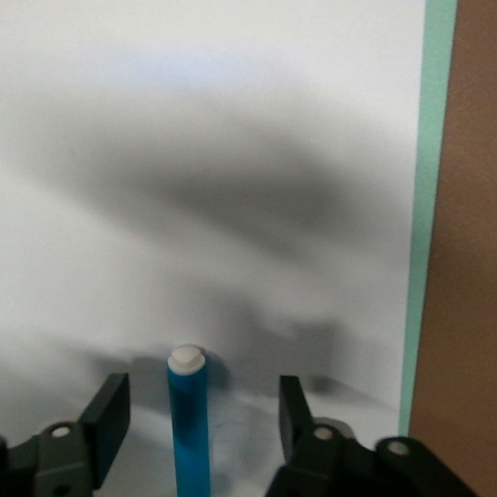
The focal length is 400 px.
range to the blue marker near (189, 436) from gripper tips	1.8cm
